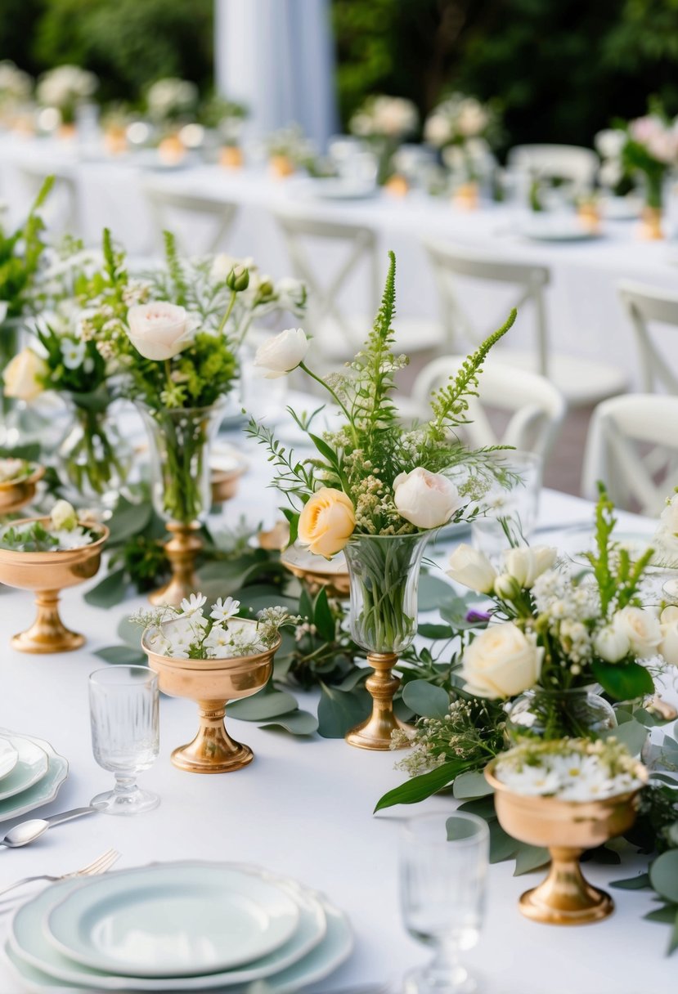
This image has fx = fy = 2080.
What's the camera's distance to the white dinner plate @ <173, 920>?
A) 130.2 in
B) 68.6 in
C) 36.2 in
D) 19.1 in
B

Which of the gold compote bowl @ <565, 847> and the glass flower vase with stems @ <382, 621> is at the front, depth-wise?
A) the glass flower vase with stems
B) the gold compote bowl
B

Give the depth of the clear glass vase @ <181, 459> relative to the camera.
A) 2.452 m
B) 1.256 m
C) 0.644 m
A

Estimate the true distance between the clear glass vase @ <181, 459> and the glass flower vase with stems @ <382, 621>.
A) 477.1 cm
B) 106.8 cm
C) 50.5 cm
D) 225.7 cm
C

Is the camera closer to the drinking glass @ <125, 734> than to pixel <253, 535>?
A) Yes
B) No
A

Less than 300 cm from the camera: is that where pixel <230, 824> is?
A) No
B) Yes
B

